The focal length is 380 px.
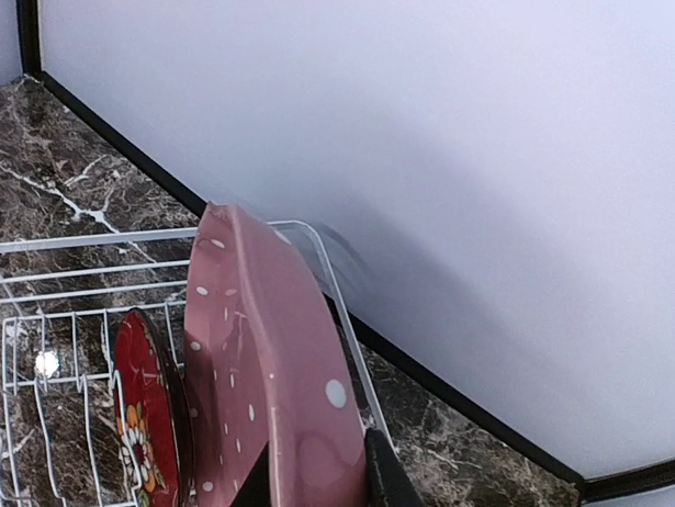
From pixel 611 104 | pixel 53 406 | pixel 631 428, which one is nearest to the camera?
pixel 611 104

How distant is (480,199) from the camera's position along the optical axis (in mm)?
282

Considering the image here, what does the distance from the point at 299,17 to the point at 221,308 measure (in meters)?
0.229

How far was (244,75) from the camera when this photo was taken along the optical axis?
311 millimetres

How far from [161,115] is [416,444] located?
0.475 metres

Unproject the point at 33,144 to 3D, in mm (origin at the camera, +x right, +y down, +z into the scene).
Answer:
(-401, -146, 370)

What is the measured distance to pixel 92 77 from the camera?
0.415 metres

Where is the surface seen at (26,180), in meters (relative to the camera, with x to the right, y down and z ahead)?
(-0.377, -0.090, 0.342)

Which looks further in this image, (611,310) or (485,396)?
(485,396)

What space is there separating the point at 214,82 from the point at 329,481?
1.190 feet

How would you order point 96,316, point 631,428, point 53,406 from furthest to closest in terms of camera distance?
point 631,428 > point 96,316 > point 53,406

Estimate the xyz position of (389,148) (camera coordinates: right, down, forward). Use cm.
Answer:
(4.2, -8.4, 29.4)

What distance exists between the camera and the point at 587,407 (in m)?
0.351

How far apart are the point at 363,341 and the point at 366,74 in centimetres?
28.9

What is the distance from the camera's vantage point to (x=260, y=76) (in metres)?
0.305

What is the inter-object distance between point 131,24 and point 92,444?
17.07 inches

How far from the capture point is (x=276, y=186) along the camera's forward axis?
37.7 cm

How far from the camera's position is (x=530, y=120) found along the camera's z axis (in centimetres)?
22.6

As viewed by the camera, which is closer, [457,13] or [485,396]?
[457,13]

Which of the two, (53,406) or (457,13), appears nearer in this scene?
(457,13)

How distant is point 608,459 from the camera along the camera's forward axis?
0.386 meters

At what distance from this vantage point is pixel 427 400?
1.320 ft

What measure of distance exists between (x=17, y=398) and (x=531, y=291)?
18.66 inches
